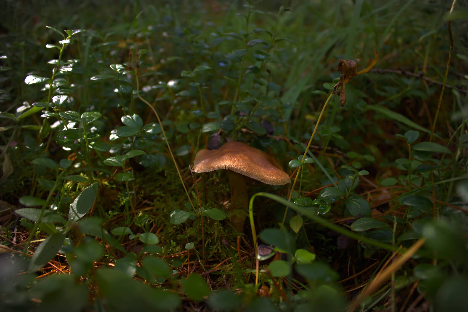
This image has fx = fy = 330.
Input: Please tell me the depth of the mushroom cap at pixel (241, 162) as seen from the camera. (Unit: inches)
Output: Its depth is about 9 inches.
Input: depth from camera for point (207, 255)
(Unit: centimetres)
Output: It's about 25 centimetres away.
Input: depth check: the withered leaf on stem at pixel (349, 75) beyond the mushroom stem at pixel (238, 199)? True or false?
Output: False.
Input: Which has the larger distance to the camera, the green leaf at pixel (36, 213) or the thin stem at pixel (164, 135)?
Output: The thin stem, by depth.
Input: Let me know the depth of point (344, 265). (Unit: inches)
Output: 10 inches from the camera.
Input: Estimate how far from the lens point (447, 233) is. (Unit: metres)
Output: Looks like 0.14 metres.
